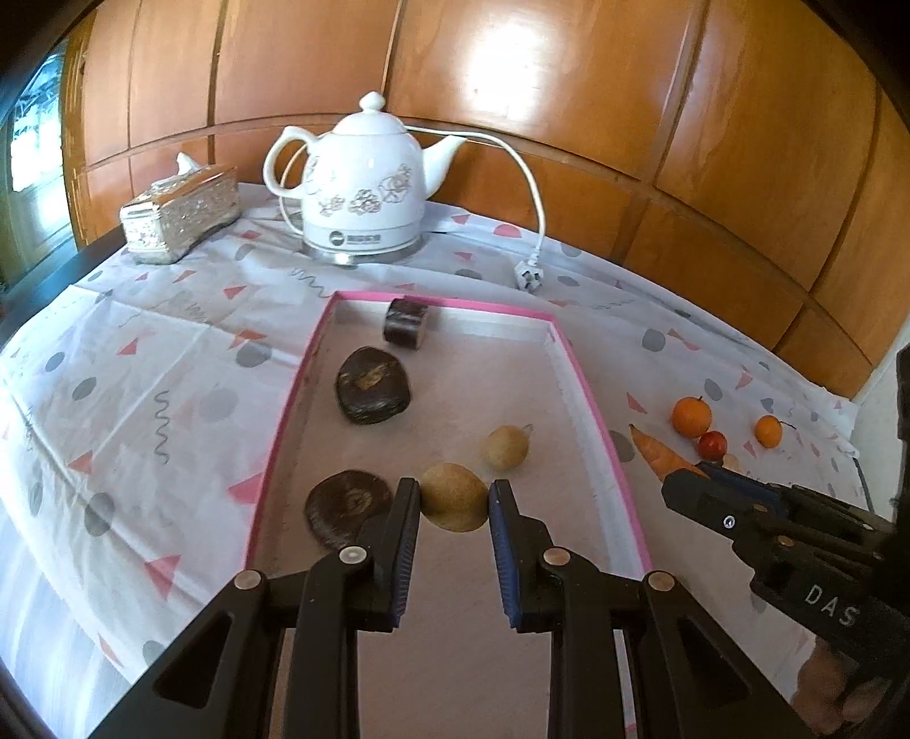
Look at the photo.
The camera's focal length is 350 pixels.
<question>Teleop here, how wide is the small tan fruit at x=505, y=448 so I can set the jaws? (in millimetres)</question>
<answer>27 millimetres</answer>
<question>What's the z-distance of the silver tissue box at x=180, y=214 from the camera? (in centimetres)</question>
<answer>30.4 centimetres</answer>
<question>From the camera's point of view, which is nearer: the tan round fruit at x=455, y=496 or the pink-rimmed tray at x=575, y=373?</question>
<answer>The tan round fruit</answer>
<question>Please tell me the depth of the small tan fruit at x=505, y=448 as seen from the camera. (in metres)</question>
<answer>0.193 metres</answer>
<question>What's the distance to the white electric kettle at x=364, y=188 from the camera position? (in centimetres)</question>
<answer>29.8 centimetres</answer>
